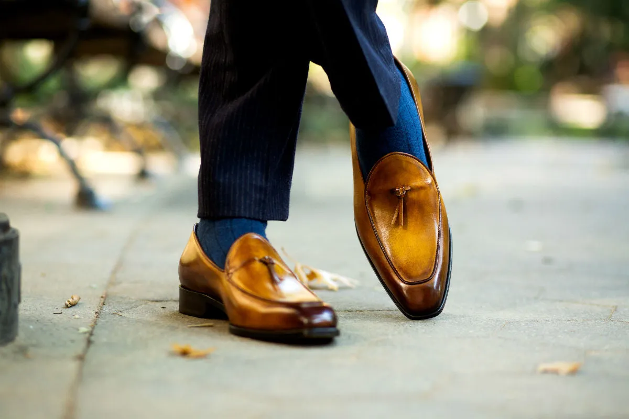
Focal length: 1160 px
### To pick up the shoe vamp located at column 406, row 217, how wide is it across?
0.08 metres

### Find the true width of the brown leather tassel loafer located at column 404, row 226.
0.10 metres

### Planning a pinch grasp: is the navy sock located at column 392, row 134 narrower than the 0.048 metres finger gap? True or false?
false

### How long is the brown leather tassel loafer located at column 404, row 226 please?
0.28 metres

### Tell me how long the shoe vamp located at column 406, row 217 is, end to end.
0.14 metres

